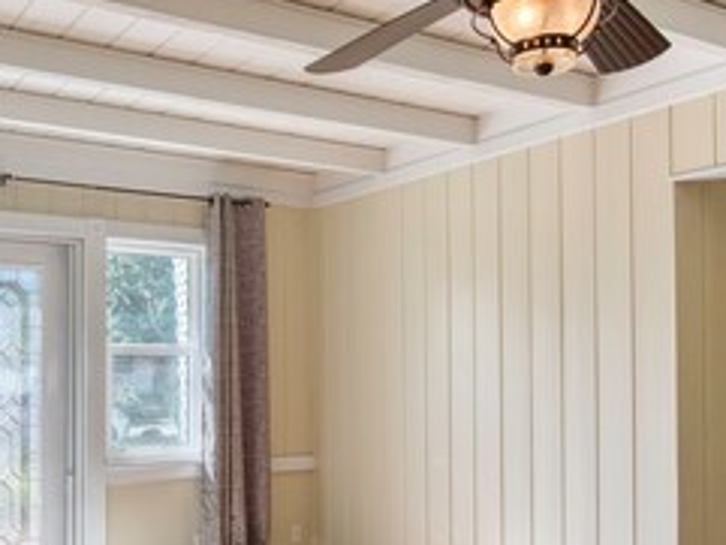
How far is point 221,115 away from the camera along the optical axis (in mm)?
4278

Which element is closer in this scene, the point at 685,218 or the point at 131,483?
the point at 685,218

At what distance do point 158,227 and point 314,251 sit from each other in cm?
107

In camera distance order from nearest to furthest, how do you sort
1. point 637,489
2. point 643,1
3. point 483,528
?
point 643,1
point 637,489
point 483,528

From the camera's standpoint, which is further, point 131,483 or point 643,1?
point 131,483

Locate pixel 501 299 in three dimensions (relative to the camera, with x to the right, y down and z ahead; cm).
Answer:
(64, 15, 437)

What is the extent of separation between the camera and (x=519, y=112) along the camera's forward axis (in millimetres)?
4290

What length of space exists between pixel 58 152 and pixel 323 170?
4.98 ft

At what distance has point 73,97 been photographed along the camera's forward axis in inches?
155

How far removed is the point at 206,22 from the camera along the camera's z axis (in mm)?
2844

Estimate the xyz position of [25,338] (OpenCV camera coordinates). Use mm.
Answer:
(-1807, 356, 4592)

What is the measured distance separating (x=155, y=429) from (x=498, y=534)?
2.03m

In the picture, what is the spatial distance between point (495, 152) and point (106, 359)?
2.29m

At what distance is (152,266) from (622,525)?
9.39ft

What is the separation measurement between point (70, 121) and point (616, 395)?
262 centimetres

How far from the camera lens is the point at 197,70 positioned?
3585 mm

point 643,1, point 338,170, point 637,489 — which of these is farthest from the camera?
point 338,170

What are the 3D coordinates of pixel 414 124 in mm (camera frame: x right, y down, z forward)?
(213, -661, 4270)

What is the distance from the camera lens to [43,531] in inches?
179

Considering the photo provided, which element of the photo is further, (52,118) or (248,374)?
(248,374)

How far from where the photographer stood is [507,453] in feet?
14.0

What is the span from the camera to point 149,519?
485cm

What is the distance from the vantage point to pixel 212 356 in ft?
16.3
